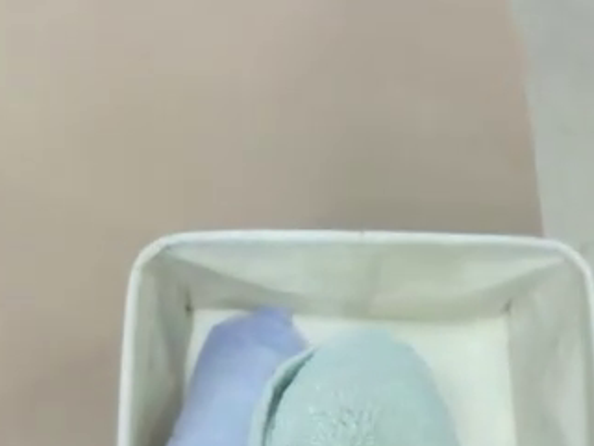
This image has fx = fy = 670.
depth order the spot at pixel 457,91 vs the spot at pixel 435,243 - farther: the spot at pixel 457,91
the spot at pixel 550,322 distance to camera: 0.44 metres
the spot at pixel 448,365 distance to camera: 0.49 metres
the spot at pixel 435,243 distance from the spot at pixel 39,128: 0.39 metres
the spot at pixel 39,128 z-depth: 0.59 metres
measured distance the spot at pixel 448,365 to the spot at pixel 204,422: 0.21 metres
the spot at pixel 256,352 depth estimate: 0.44 metres
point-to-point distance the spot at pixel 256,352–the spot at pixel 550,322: 0.20 metres
